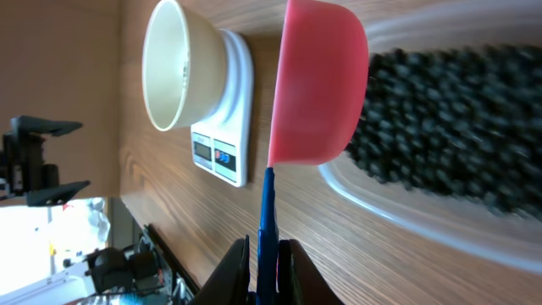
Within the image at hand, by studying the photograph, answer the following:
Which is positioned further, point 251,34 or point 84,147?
point 84,147

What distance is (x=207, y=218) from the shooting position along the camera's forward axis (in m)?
0.508

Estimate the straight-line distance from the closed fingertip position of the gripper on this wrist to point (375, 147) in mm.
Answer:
129

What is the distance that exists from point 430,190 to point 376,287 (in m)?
0.125

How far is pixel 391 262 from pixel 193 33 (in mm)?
305

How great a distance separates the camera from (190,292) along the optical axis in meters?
0.548

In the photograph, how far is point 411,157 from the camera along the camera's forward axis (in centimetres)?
18.2

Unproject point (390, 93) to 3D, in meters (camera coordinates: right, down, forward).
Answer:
(0.083, -0.039, 0.184)

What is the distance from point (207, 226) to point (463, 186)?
1.410 feet

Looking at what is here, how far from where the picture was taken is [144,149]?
80.1 centimetres

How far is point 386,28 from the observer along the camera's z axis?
0.233 meters

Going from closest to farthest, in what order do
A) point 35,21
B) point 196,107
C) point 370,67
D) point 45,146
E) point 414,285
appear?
1. point 370,67
2. point 414,285
3. point 196,107
4. point 35,21
5. point 45,146

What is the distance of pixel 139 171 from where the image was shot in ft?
2.800

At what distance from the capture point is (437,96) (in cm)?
16.9

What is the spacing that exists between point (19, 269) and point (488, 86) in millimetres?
3101

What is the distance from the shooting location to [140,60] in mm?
795

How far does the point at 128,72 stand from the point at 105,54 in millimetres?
140

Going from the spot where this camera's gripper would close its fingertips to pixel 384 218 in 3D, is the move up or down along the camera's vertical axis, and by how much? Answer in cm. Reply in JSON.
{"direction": "down", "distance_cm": 2.4}

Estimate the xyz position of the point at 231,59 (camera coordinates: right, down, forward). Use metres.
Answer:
(-0.047, -0.119, 0.354)

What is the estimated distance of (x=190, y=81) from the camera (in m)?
0.307

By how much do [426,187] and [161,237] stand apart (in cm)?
70.1

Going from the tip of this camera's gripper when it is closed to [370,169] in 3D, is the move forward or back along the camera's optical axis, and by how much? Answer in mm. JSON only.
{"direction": "forward", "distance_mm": 102}

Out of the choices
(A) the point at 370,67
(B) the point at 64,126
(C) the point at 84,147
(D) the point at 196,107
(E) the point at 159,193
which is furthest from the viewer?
(C) the point at 84,147

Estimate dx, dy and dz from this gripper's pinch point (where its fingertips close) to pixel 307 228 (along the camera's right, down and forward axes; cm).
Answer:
(4.6, 5.3, 22.0)

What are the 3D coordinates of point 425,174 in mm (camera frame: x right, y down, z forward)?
(103, 15, 178)

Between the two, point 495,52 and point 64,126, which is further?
point 64,126

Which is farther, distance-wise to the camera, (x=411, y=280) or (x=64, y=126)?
(x=64, y=126)
